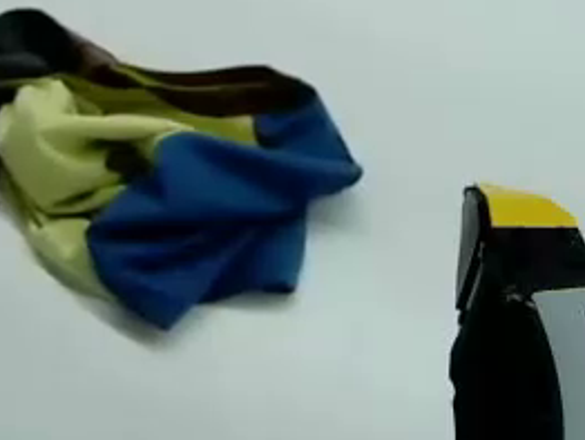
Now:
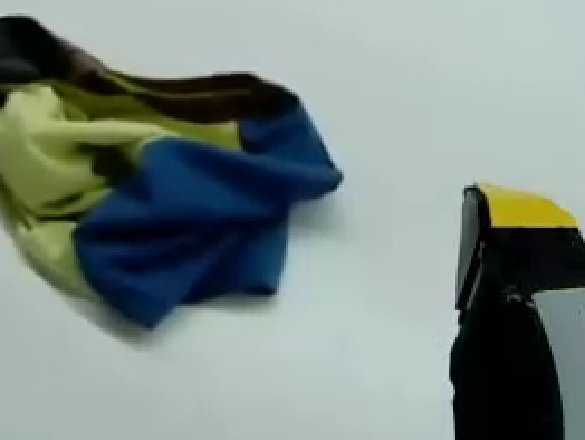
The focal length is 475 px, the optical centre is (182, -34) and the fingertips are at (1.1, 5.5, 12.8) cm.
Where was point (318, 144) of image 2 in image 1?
[336, 138]
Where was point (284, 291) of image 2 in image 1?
[302, 289]
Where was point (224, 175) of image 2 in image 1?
[240, 170]
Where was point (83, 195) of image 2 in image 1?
[96, 192]
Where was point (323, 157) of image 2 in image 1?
[341, 151]
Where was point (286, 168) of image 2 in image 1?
[303, 163]
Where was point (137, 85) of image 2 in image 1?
[150, 79]
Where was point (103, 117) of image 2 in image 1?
[117, 111]
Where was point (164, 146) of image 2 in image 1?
[179, 141]
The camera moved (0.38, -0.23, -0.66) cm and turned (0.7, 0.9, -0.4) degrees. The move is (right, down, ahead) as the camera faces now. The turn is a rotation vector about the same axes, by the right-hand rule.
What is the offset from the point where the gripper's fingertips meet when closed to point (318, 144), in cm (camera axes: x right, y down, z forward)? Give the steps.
Same point in image 1: (336, 138)
Lens distortion: too large to triangulate
Depth by eye ≈ 28.0 cm
Right of the camera ≈ 8.7 cm
Down from the camera ≈ 11.4 cm
From the fingertips = (right, down, depth) - fingertips = (8.7, 11.4, 28.0) - (1.1, 5.5, 12.8) = (7.6, 5.9, 15.2) cm
If I closed now, would that point be between the fingertips? no
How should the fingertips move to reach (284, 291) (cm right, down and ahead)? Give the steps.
Same point in image 1: (302, 289)
Lens distortion: too large to triangulate
Depth by eye ≈ 20.9 cm
Right of the camera ≈ 5.5 cm
Down from the camera ≈ 17.6 cm
From the fingertips = (right, down, depth) - fingertips = (5.5, 17.6, 20.9) - (1.1, 5.5, 12.8) = (4.4, 12.1, 8.1) cm
If I closed now, would that point be between the fingertips? no
